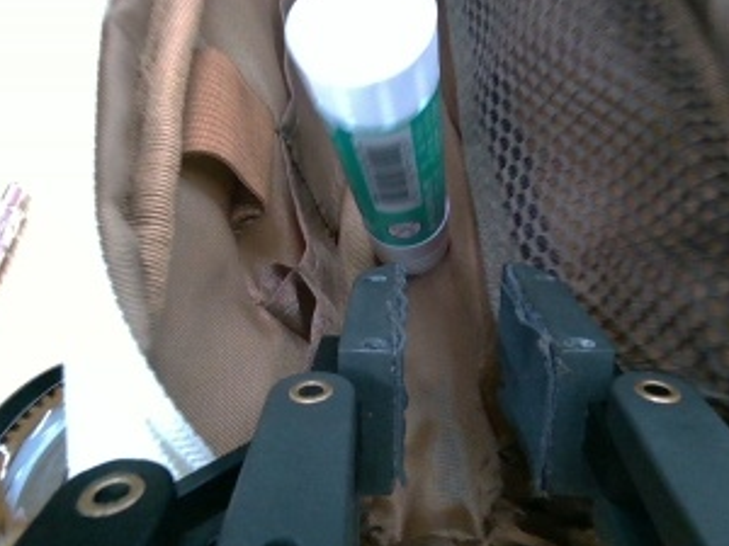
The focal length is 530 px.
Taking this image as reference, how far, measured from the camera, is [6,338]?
0.18 metres

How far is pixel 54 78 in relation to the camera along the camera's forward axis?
239 millimetres

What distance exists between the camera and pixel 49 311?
0.19 m

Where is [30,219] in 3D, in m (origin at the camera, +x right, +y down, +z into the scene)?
(-0.123, -0.020, 0.205)

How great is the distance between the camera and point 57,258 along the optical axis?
195 mm

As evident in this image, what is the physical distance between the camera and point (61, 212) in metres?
0.20

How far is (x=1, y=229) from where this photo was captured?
0.20 meters

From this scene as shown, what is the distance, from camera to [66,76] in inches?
9.42

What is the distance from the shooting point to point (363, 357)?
0.239 feet

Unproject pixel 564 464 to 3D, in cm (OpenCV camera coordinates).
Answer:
(2.9, 2.8, 7.3)

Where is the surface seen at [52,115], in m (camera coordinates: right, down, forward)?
(-0.128, -0.065, 0.229)

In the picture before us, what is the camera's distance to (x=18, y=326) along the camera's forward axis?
18.5 centimetres
